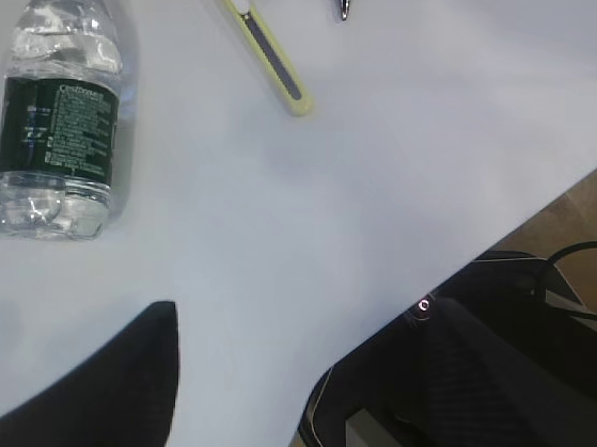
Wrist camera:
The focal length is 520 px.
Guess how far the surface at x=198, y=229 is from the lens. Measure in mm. 326 millimeters.
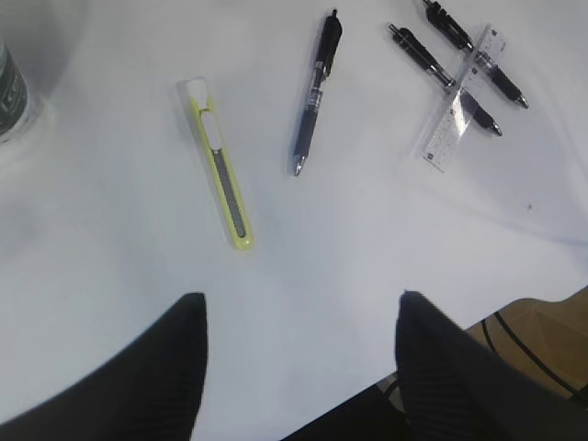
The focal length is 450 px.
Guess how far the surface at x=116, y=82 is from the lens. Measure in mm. 317 millimeters.
